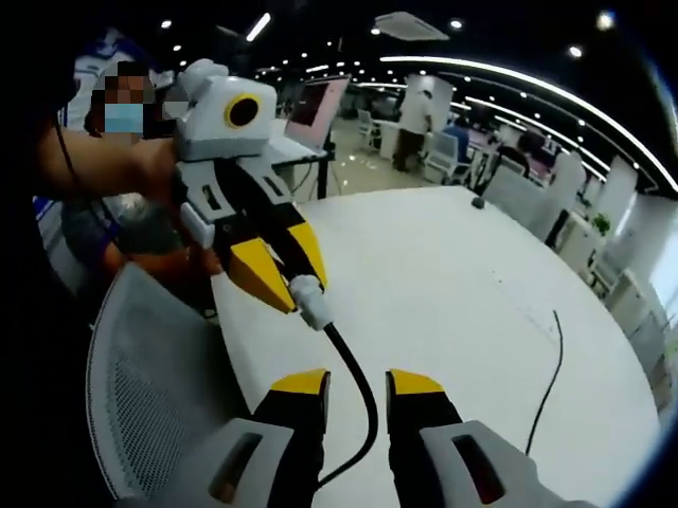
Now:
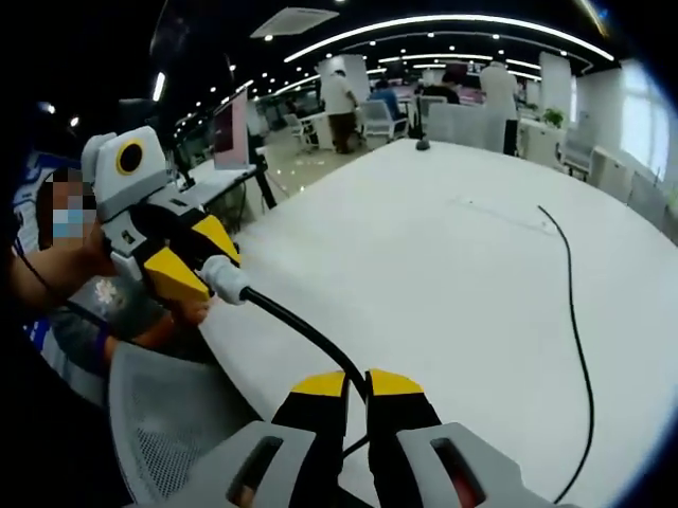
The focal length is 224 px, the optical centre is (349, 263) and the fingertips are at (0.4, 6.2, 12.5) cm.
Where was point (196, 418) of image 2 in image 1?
[180, 370]
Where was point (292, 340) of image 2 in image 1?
[296, 332]
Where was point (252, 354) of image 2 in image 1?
[257, 333]
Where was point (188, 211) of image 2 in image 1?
[283, 203]
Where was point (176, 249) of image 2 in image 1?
[268, 245]
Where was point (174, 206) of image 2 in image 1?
[268, 188]
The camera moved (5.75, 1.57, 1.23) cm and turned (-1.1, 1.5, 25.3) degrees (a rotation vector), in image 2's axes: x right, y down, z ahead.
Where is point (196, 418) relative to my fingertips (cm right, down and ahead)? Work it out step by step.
Same point in image 1: (180, 370)
Lens distortion: too large to triangulate
Estimated depth ≈ 17.9 cm
Right of the camera ≈ -19.1 cm
Down from the camera ≈ 19.5 cm
From the fingertips = (right, down, depth) - fingertips = (-19.1, 19.5, 17.9) - (0.4, 6.2, 12.5) = (-19.5, 13.3, 5.4) cm
Between the fingers? no
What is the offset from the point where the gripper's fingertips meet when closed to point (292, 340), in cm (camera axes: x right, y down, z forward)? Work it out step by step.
Same point in image 1: (296, 332)
Lens distortion: too large to triangulate
Estimated depth ≈ 30.3 cm
Right of the camera ≈ -8.1 cm
Down from the camera ≈ 11.1 cm
From the fingertips = (right, down, depth) - fingertips = (-8.1, 11.1, 30.3) - (0.4, 6.2, 12.5) = (-8.5, 4.9, 17.8) cm
Between the fingers? no
